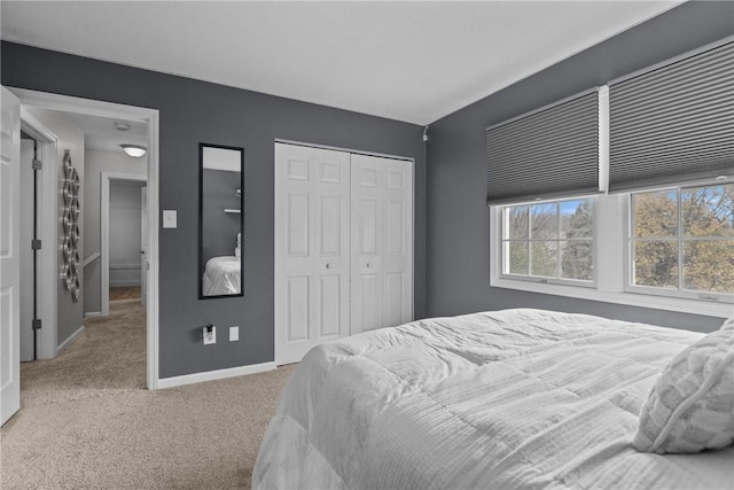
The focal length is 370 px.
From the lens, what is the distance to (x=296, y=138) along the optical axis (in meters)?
3.43

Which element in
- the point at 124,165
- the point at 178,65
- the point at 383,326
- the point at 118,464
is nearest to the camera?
the point at 118,464

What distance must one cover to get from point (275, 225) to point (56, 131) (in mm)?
2528

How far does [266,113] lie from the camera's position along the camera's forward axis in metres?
3.31

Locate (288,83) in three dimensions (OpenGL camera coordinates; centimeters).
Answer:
(-66, 136, -310)

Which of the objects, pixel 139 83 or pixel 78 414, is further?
pixel 139 83

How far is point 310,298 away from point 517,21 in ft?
8.84

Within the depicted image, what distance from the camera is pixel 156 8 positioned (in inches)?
84.3

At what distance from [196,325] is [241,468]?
1.48m

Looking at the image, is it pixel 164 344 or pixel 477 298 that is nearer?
pixel 164 344

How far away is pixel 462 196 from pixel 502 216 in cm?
48

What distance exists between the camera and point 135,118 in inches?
113

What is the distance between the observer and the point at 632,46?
2268 millimetres

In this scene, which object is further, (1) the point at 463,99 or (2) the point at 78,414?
(1) the point at 463,99

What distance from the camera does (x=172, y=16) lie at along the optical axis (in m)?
2.21

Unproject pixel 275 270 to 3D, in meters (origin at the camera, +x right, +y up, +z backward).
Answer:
(-0.82, -0.23, -3.34)

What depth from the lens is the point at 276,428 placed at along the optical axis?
1.46 metres

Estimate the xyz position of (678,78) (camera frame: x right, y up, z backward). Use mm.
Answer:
(1708, 912, -2027)

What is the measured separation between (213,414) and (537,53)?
330cm

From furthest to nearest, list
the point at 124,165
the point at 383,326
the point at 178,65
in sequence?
the point at 124,165
the point at 383,326
the point at 178,65

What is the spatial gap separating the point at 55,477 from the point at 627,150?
3552 mm

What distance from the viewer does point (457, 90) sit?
10.7ft

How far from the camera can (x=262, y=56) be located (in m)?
2.67
